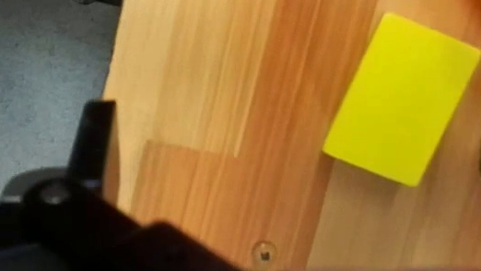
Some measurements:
The yellow block located at [404, 100] is approximately 3 cm in width.
Taking its longest dimension, the yellow block located at [404, 100] measures about 4 cm.
In camera coordinates, the yellow block located at [404, 100] has a depth of 18 cm.
